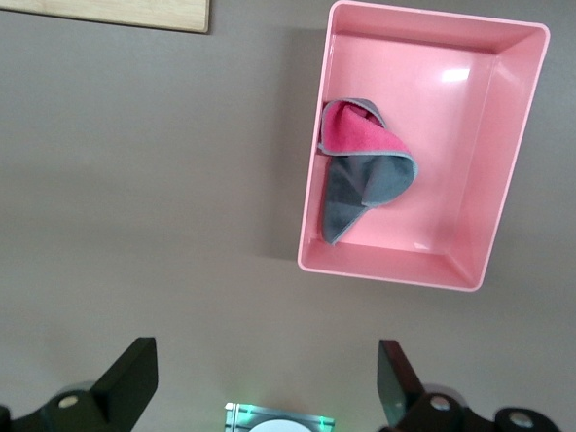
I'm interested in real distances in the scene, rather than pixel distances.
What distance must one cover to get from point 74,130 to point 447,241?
584 millimetres

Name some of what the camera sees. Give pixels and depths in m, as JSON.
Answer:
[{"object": "bin", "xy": [470, 171], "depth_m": 0.536}, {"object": "cloth", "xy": [364, 162], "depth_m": 0.536}]

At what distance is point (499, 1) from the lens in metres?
0.477

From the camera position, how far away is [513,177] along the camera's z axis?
0.536m

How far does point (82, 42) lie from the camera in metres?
0.526

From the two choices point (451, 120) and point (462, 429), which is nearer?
point (462, 429)

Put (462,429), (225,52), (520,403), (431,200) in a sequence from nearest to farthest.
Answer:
(462,429) < (225,52) < (431,200) < (520,403)

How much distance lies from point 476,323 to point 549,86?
0.370 m

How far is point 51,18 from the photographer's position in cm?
52.0

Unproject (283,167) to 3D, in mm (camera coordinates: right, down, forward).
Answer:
(-6, -71, 556)

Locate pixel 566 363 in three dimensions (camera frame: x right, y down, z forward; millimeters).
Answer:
(462, 244, 611)

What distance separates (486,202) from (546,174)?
132 millimetres

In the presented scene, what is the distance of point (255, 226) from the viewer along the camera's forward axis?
58.3 centimetres

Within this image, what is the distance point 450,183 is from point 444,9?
235 millimetres

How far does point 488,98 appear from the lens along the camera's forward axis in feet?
1.660

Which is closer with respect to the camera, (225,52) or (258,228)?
(225,52)

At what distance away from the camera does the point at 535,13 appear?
0.478 metres

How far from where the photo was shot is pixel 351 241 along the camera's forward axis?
0.580m
